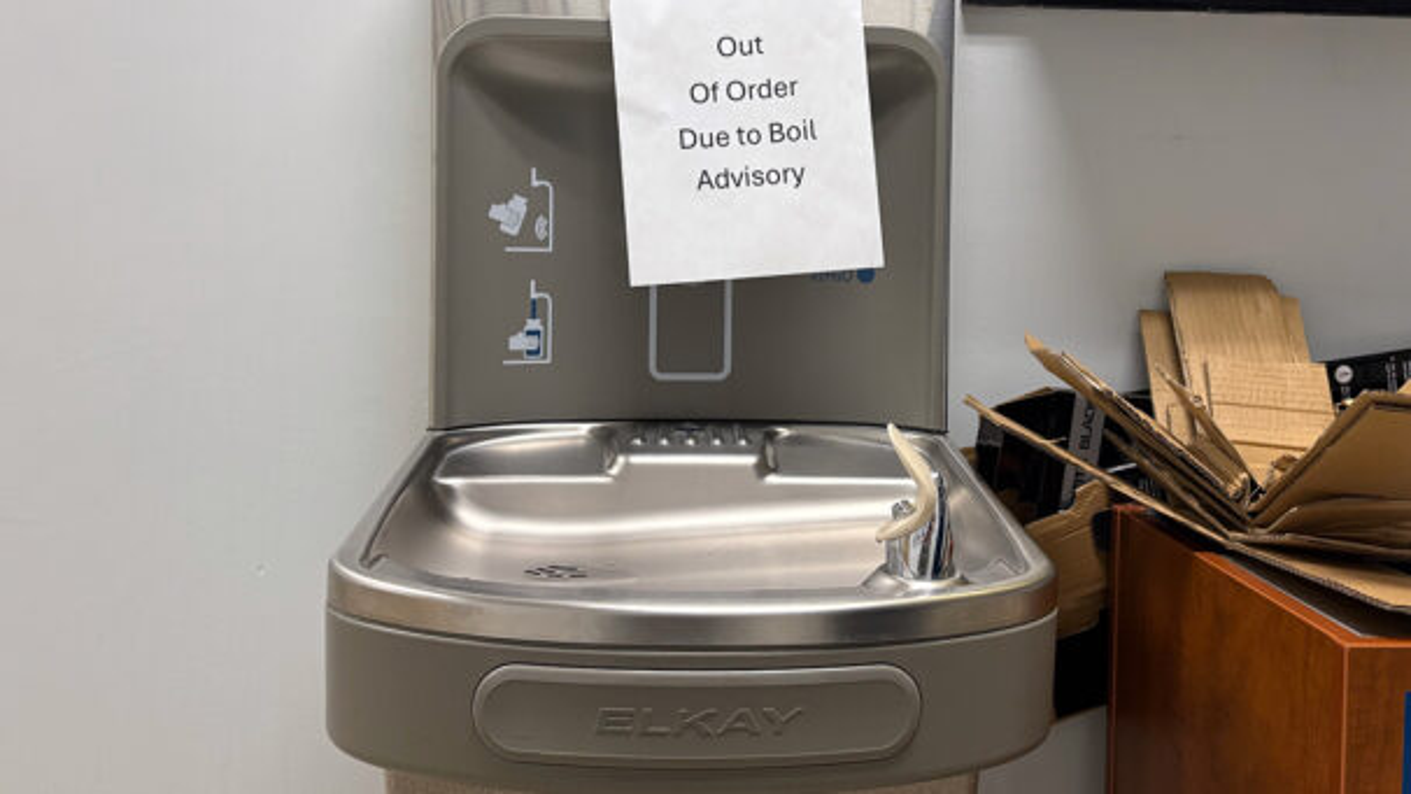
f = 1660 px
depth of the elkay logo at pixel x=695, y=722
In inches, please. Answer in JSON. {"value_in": 40.3}
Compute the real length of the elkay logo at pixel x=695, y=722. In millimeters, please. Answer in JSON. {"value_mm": 125}
